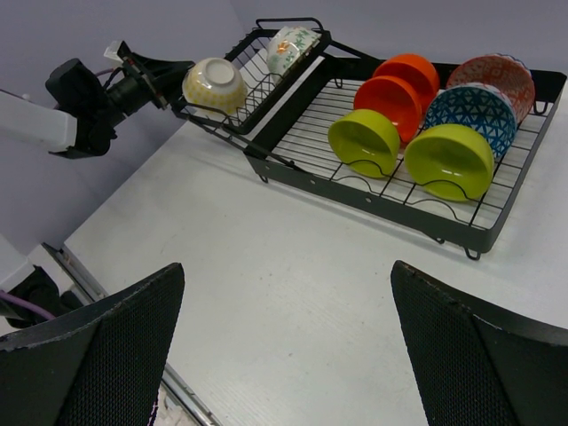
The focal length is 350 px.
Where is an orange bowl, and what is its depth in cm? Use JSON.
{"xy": [385, 95], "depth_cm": 52.9}
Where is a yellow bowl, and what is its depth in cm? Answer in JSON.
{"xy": [364, 138], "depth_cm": 51.6}
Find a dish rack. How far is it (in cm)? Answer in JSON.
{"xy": [279, 129], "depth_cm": 63.5}
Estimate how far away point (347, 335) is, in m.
0.428
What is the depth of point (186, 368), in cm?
47.8
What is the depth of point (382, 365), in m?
0.395
